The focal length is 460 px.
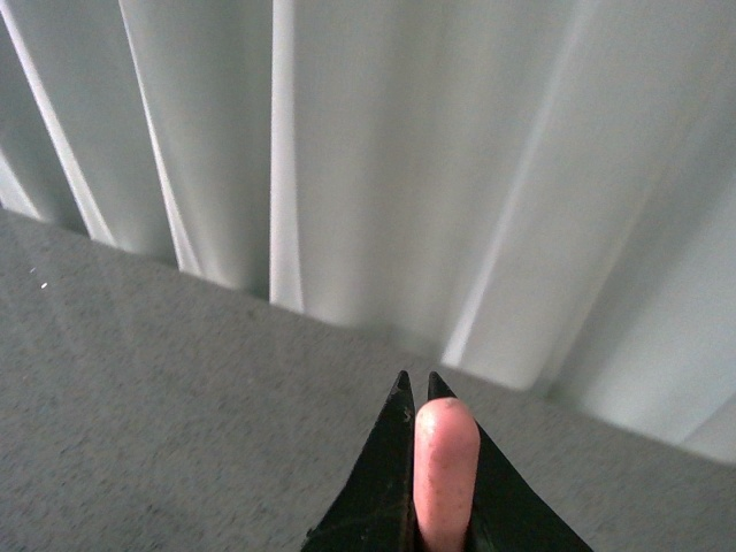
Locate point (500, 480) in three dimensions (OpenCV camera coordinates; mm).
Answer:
(19, 29, 67)

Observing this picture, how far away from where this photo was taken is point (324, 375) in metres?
0.440

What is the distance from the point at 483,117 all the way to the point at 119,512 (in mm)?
395

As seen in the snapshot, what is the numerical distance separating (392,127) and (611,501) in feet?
1.136

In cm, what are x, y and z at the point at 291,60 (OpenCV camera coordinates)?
(-5.3, -15.2, 31.2)

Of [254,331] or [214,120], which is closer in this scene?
[214,120]

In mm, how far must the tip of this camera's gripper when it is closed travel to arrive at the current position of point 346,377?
347

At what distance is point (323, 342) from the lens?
18.57 inches

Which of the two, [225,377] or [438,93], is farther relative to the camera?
[225,377]

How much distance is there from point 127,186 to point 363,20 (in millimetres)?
345

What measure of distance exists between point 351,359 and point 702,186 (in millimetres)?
318

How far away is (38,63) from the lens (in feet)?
1.355

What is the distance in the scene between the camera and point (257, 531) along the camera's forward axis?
0.328 m

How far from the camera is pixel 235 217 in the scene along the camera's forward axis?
0.471 metres

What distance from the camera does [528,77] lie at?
0.984ft

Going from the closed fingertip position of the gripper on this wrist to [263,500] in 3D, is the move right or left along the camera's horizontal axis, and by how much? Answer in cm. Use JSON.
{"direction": "left", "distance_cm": 8.7}

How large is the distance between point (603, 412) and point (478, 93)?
1.031ft

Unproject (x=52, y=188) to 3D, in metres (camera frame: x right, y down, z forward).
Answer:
(-0.390, -0.116, 0.559)

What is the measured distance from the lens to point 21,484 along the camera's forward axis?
0.341m

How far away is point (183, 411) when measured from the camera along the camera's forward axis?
40.0 cm

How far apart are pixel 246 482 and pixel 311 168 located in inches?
9.95

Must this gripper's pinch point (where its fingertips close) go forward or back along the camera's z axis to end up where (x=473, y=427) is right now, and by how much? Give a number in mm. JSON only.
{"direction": "back", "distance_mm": 35}

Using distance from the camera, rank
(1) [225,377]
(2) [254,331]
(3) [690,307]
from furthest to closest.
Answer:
(2) [254,331], (1) [225,377], (3) [690,307]

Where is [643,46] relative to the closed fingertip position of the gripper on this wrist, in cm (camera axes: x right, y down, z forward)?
(14.1, -15.0, 14.5)

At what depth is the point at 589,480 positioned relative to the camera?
0.379 metres

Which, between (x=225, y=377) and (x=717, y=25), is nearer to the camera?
(x=717, y=25)

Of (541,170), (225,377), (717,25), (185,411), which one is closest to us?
(717,25)
